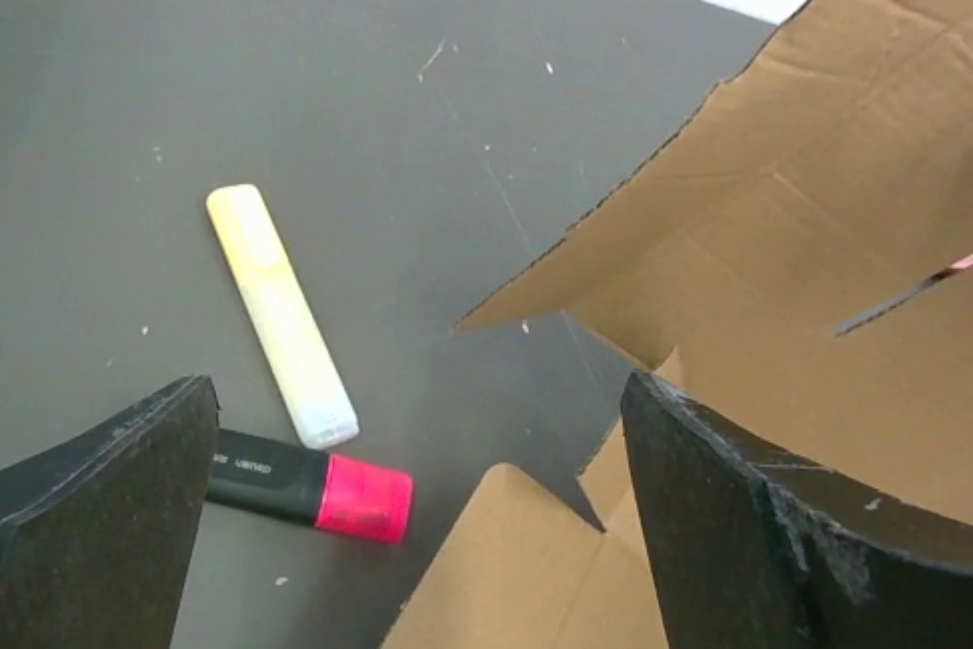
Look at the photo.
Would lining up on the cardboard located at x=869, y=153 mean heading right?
yes
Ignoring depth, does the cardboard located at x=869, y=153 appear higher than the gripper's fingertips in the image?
yes
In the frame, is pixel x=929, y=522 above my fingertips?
no
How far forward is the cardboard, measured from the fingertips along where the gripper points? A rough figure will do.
3 inches
